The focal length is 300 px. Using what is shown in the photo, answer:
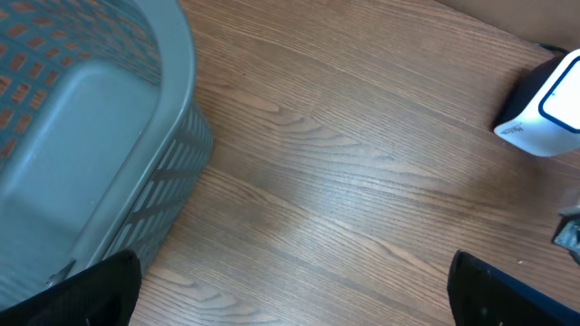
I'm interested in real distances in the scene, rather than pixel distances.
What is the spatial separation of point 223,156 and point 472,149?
37.6cm

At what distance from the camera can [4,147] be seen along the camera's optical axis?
0.401 metres

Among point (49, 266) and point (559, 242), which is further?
point (49, 266)

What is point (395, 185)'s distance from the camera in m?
0.439

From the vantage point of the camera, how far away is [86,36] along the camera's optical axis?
0.345 meters

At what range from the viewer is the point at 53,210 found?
423mm

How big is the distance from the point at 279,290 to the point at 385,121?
11.60 inches

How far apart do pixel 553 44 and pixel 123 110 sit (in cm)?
65.7

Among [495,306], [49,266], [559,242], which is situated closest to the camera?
[495,306]

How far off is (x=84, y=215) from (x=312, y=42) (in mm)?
424

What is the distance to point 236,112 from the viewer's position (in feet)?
1.445

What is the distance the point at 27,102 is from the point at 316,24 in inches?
16.79

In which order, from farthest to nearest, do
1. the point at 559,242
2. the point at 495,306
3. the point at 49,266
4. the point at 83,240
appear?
the point at 49,266, the point at 559,242, the point at 83,240, the point at 495,306

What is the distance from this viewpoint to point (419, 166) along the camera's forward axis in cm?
44.1

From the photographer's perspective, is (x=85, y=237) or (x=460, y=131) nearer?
(x=85, y=237)

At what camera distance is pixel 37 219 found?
0.419 m

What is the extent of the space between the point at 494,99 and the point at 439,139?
0.356 ft

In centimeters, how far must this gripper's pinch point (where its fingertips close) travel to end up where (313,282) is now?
36.1

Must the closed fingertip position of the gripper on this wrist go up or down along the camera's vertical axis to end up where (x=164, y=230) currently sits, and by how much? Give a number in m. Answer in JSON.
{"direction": "down", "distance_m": 0.047}

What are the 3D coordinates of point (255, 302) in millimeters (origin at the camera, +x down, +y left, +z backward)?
(199, 55, -424)

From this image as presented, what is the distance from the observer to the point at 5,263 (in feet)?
1.274

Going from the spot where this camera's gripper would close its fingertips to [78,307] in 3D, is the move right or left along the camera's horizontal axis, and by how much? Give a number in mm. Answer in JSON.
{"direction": "left", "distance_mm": 50}

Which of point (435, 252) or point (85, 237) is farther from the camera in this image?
point (435, 252)

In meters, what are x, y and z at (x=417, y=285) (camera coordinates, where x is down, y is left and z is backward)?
(0.178, -0.183, -0.430)

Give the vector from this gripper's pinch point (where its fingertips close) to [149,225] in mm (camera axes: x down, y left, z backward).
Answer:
(23, 132, -175)

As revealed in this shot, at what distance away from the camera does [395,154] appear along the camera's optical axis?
0.441 meters

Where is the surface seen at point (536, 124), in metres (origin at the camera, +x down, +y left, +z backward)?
(-0.053, -0.322, -0.386)
